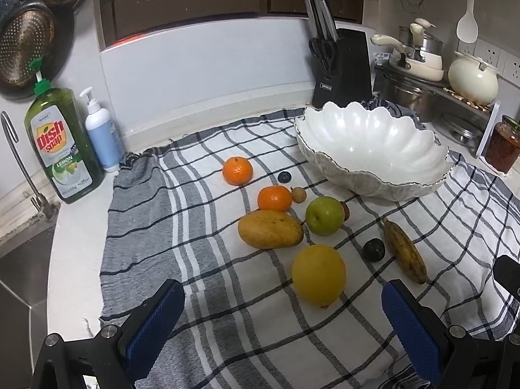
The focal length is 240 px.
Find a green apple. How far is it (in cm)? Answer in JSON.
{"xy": [325, 212], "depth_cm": 28.2}
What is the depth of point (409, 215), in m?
0.334
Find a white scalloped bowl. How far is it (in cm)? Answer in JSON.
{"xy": [371, 152], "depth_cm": 44.8}
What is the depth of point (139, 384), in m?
0.160
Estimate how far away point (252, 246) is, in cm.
29.2
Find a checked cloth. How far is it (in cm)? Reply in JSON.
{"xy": [251, 366], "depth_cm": 19.3}
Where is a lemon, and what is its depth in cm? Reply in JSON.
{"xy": [319, 270], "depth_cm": 22.0}
